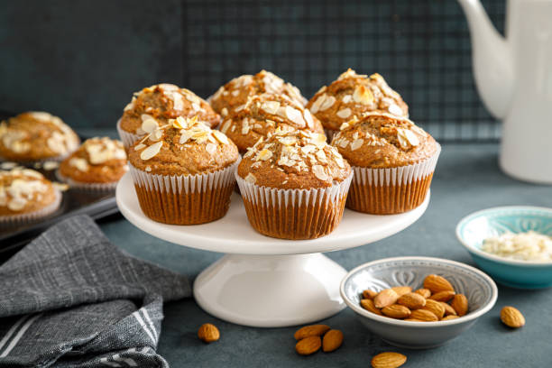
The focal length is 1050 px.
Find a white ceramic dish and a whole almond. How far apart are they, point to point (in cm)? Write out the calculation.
White ceramic dish: pixel (268, 262), depth ≈ 71.1 cm
Whole almond: pixel (310, 331), depth ≈ 67.4 cm
Difference across the image ≈ 5.0 cm
Depth difference = 71.1 − 67.4 = 3.7 cm
Total distance = √(difference across the image² + depth difference²) = √(5.0² + 3.7²) = 6.2 cm
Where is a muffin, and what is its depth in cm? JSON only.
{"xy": [294, 185], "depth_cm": 63.7}
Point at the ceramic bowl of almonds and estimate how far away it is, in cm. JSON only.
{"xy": [418, 299], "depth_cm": 65.5}
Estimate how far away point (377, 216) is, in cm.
68.2
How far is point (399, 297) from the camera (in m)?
0.67
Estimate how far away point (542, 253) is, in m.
0.73
